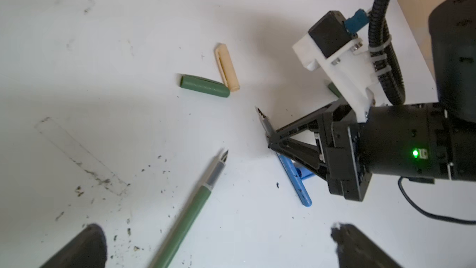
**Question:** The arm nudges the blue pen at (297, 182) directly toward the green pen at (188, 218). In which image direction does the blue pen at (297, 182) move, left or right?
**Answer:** left

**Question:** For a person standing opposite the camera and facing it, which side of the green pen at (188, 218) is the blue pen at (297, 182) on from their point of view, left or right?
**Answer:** left

